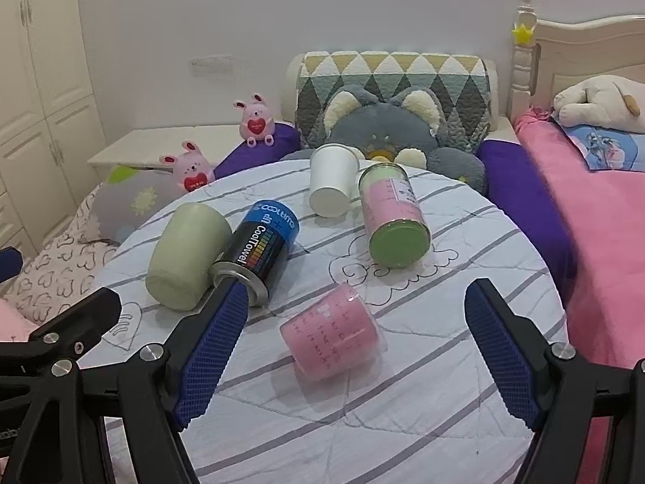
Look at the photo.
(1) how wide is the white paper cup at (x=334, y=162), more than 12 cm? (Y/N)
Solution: N
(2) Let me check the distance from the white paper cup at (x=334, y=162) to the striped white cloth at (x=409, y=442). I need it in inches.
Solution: 13.7
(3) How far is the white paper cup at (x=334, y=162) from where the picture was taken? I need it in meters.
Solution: 0.461
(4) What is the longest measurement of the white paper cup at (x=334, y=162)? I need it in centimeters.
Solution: 10.4
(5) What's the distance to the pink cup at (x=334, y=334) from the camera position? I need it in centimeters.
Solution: 23.8
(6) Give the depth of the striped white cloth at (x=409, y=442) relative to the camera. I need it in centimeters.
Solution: 19.8
